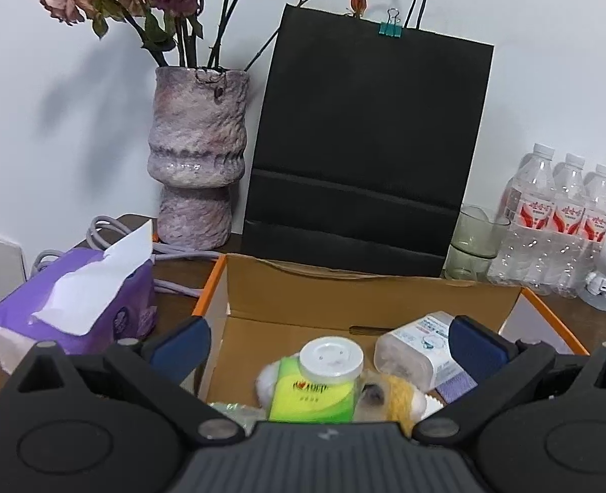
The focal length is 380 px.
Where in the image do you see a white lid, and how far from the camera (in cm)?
[319, 380], 21.7 cm

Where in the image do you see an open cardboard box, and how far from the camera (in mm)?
(362, 291), 365 mm

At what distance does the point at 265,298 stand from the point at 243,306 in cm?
2.5

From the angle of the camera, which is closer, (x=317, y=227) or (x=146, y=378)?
(x=146, y=378)

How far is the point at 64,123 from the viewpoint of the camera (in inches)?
22.30

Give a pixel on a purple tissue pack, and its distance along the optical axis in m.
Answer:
(73,306), 0.223 m

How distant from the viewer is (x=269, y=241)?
0.461m

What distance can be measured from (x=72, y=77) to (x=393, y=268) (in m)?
0.622

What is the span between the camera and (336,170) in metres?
0.427

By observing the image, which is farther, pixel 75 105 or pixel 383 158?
pixel 75 105

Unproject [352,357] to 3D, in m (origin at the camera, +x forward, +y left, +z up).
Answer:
(0.228, -0.030, -0.070)

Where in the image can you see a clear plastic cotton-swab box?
[415,349]

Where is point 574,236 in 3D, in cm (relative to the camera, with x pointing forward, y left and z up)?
(46.8, -41.3, 1.0)

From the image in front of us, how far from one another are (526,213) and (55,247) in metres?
0.864

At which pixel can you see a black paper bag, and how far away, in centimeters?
(367,144), 41.3 centimeters

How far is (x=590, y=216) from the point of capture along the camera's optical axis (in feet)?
1.491

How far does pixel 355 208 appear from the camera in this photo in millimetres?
440

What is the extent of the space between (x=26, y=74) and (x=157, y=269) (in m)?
0.524

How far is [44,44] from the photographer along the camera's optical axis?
1.678 ft

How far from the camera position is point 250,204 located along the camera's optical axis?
0.449 meters

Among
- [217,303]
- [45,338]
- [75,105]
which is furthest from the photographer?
[75,105]

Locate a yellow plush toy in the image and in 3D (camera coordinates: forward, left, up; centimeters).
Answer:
(390, 395), at (22.4, -5.4, -9.5)

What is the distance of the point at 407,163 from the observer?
41.2 cm
